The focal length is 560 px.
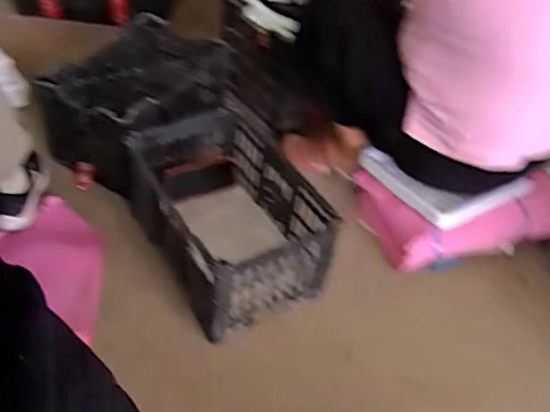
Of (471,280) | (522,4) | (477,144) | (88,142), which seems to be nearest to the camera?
(522,4)

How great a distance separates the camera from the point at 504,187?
118.7 cm

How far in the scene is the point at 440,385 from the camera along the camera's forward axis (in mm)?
1004

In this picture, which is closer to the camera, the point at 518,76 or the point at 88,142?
the point at 518,76

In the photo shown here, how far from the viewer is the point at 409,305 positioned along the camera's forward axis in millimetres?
1110

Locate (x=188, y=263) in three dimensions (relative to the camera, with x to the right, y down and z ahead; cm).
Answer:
(-16.3, 10.9, 103.8)

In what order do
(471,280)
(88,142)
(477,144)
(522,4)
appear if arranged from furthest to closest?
1. (88,142)
2. (471,280)
3. (477,144)
4. (522,4)

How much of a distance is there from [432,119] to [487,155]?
0.117 metres

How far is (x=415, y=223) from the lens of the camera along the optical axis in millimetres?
1167

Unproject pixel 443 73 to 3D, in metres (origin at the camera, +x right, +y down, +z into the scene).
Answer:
(0.293, -0.228, 1.038)

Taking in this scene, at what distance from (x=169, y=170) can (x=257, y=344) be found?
1.365ft

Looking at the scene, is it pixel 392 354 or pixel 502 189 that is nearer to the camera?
pixel 392 354

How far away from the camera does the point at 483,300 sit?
1.145 m

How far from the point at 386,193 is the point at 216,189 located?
369mm

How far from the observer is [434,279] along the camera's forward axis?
1.163 metres

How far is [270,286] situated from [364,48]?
0.553 meters

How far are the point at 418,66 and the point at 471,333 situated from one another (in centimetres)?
50.9

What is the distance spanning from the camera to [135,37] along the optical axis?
1.438 metres

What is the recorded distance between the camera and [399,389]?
3.207ft

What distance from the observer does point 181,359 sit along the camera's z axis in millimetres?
986

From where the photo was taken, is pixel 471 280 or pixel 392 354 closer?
pixel 392 354

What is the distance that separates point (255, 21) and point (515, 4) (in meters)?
0.655

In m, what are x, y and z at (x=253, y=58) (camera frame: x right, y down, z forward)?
(-0.057, -0.365, 1.453)
